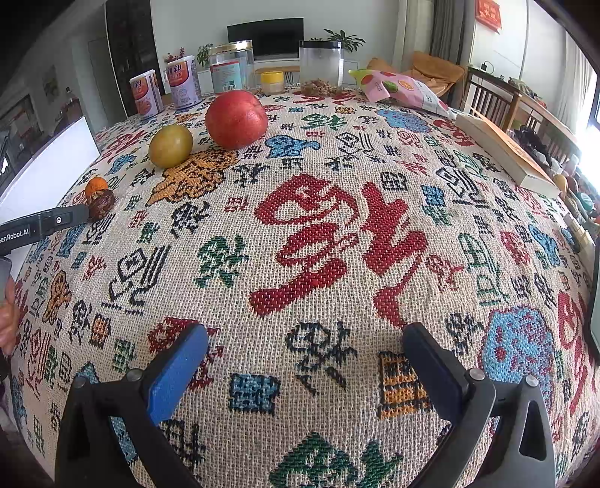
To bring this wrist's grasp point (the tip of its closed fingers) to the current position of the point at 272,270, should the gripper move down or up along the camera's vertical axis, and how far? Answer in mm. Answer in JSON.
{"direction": "up", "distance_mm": 29}

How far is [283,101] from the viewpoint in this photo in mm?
333

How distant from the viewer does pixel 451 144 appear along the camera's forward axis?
0.808 feet

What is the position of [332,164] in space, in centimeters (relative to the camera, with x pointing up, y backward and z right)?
(8.0, -18.7, 2.5)

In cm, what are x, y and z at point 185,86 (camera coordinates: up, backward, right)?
(35.0, -32.7, -24.1)

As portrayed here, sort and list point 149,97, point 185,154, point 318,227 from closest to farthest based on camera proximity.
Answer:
point 318,227 < point 185,154 < point 149,97

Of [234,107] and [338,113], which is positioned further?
[338,113]

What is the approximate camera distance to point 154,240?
0.15 metres

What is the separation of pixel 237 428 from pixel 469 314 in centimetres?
14.1

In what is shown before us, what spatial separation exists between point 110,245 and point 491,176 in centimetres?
42.3

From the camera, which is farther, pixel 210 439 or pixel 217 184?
pixel 217 184

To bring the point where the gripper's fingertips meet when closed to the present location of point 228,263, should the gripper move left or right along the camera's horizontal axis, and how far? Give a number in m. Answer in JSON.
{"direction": "left", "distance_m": 0.047}

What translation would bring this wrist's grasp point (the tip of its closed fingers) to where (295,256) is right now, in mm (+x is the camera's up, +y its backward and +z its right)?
(38, -10, -6)

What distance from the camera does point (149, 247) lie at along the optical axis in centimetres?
14.5

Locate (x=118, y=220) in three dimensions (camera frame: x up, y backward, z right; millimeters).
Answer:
(37, -168, -179)

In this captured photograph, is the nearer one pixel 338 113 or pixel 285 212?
pixel 285 212

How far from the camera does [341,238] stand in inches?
5.81

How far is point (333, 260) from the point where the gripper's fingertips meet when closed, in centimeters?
4.0

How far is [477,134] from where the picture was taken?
0.874 feet

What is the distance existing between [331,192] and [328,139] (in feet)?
0.30

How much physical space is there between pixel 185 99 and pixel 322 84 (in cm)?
28.2

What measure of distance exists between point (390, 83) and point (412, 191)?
28.7 cm

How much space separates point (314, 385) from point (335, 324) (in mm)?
33

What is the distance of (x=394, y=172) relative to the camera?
184mm

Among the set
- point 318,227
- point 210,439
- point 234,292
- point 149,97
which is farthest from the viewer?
point 149,97

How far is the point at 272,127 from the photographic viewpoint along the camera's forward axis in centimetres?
25.6

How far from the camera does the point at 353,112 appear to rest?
0.969 ft
